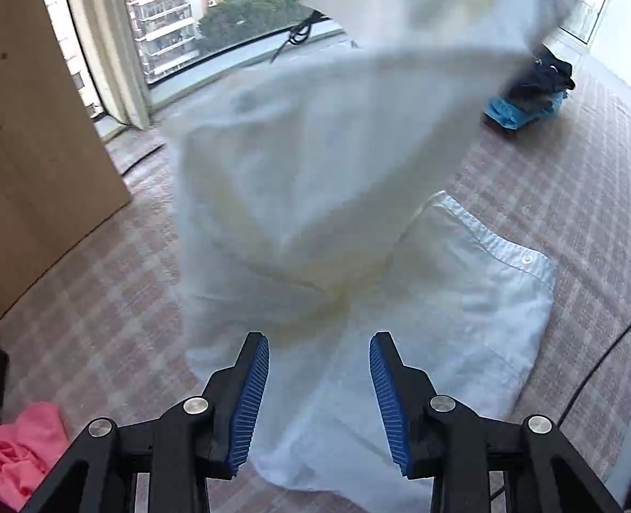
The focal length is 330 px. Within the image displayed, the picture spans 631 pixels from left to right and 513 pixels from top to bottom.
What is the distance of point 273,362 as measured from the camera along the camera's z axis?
204 mm

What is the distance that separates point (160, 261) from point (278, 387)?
157mm

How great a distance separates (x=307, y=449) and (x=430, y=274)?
0.16 metres

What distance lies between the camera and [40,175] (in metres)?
0.23

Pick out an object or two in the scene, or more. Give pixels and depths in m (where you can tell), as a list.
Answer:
- checked tabletop [568,191]: 0.343 m
- white shirt [325,191]

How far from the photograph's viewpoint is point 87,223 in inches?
11.11

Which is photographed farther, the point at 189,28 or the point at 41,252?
the point at 189,28

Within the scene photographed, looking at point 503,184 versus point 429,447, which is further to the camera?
point 503,184

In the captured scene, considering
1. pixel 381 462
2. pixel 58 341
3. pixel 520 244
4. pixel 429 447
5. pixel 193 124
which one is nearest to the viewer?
pixel 429 447

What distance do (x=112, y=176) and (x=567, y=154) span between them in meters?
0.61

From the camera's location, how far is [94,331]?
233 millimetres

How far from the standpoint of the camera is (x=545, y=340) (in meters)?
0.24

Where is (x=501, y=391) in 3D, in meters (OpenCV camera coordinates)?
(0.141, 0.103, 0.208)

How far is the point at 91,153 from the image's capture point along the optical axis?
256 millimetres

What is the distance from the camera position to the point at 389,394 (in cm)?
8.9

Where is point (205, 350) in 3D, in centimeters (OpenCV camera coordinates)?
(-7.6, 6.5, 21.5)

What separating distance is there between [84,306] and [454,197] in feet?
1.24

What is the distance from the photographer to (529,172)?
35.3 cm
